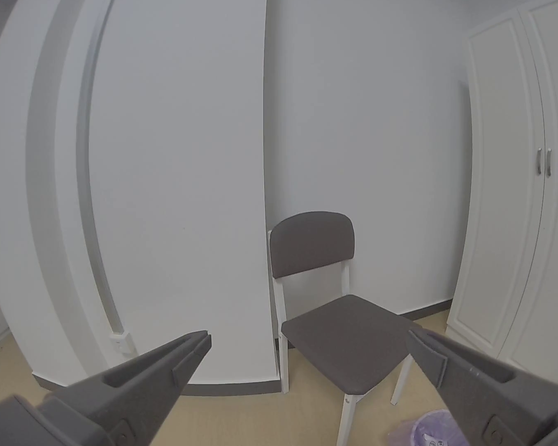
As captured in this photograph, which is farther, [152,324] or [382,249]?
[382,249]

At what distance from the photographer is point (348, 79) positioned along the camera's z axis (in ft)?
2.921

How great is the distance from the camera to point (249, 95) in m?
0.612

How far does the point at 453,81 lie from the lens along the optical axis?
3.063ft

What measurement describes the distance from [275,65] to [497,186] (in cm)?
117.8

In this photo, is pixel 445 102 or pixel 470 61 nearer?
pixel 470 61

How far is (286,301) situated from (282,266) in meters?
0.438

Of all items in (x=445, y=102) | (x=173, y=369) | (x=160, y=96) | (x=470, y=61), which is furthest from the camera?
(x=445, y=102)

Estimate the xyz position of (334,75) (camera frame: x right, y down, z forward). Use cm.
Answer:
(25.1, -71.4, 88.1)

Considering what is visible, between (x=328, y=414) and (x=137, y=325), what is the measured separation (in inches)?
33.60

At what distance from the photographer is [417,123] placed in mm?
964

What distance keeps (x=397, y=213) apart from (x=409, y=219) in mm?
98

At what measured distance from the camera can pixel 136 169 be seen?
620mm

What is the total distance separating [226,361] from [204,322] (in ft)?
0.669

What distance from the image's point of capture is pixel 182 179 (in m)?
0.642

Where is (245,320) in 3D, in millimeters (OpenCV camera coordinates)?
(-130, 357, 743)

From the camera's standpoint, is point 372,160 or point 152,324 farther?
point 372,160

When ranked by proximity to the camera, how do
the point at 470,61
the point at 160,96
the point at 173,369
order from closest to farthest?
1. the point at 173,369
2. the point at 160,96
3. the point at 470,61

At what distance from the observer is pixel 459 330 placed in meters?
0.876

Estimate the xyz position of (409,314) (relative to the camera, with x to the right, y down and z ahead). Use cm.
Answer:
(84.6, 60.4, 117.3)

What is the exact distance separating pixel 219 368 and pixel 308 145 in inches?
41.07

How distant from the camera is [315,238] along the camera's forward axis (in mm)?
751

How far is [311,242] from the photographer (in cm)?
74.0
